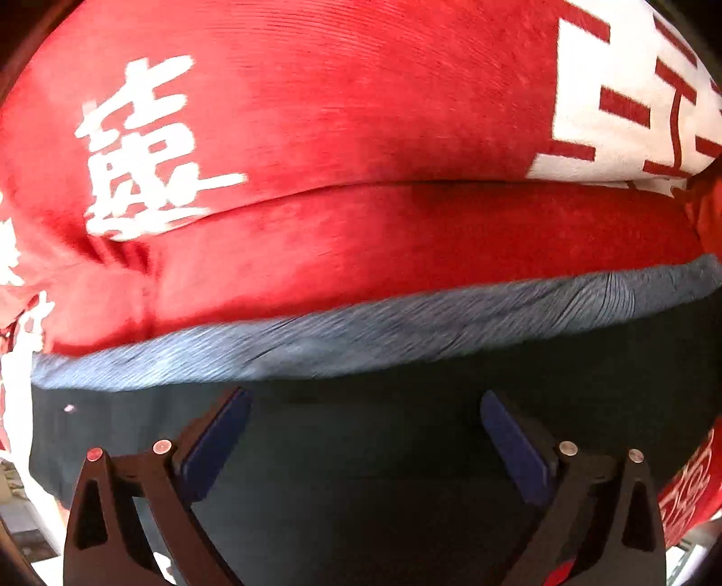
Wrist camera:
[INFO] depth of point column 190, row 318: 183 mm
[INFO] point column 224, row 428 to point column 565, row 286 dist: 194 mm
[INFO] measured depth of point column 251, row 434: 130 mm
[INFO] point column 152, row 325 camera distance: 200 mm
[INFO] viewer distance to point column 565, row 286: 142 mm
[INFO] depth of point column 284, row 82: 93 mm
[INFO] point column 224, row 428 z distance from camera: 82 mm
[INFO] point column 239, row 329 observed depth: 157 mm
